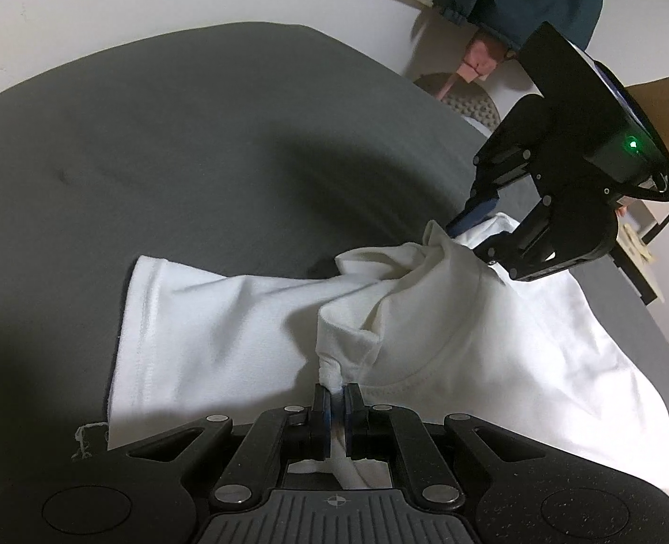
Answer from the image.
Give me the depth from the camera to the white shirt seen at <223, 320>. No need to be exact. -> about 15 centimetres
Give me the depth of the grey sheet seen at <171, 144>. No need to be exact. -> about 21 centimetres
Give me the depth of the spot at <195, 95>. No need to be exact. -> about 25 centimetres
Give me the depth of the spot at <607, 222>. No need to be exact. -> about 14 centimetres
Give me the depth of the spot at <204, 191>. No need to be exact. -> about 20 centimetres
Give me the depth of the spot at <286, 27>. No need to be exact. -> about 46 centimetres
